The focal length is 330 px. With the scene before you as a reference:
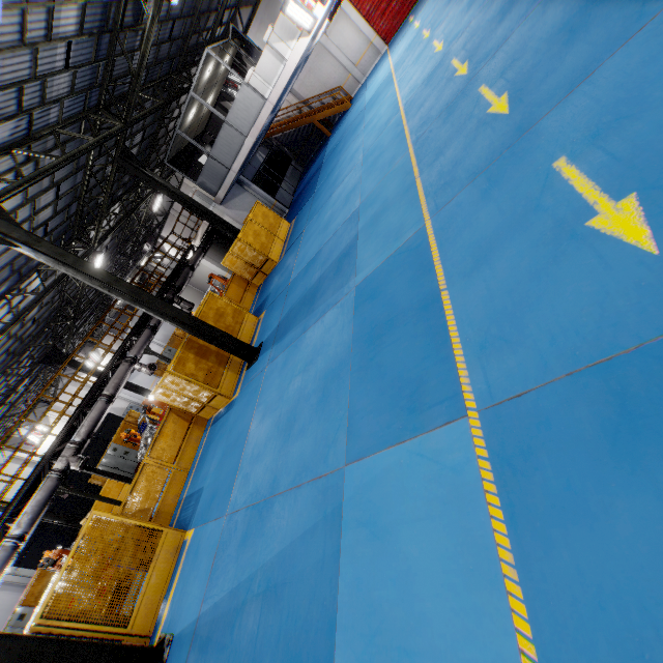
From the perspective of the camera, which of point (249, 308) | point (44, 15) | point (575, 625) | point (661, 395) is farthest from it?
point (249, 308)

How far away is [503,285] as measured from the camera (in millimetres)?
3898

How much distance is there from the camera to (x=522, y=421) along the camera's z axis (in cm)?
296

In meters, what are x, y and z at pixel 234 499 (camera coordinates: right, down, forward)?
(-2.08, 3.61, 7.12)

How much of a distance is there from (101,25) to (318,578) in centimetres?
1633

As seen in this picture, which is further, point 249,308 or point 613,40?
point 249,308

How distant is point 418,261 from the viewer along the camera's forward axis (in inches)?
226

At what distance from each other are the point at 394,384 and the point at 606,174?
3.34 metres

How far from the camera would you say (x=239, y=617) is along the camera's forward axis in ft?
16.2

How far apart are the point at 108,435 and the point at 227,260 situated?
18.4 m

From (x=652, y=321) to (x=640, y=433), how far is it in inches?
34.6

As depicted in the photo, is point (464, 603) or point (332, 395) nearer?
point (464, 603)

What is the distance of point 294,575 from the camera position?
4406 mm

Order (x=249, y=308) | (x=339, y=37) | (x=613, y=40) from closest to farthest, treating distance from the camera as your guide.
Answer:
(x=613, y=40), (x=249, y=308), (x=339, y=37)

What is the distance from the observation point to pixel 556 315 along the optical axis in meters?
3.18

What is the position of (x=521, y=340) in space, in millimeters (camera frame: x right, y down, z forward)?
(1924, 89, 3355)

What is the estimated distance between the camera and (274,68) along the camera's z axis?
1464 cm

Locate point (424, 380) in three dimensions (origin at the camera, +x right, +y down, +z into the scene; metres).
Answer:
(1.18, 0.62, 4.20)

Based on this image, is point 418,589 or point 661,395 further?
point 418,589

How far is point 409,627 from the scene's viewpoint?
9.46ft

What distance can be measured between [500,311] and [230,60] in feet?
73.7

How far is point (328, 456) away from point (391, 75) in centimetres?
1881

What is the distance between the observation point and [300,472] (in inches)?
217
